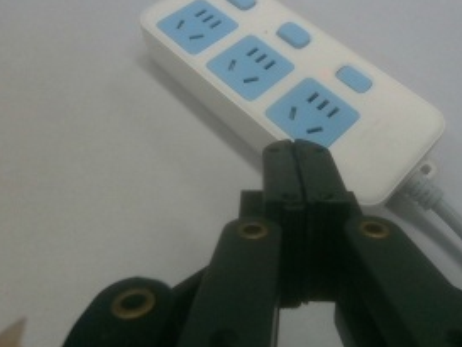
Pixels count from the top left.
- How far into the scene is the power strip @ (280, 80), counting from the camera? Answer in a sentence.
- From the lens, the power strip @ (280, 80) is about 186 mm away.
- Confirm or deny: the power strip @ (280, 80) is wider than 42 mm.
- Yes.
